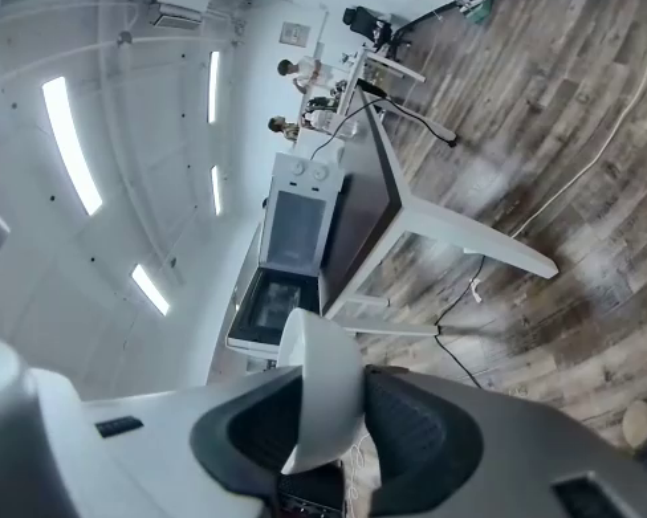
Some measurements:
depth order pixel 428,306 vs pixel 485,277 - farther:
pixel 428,306
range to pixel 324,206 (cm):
71
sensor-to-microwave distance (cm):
76
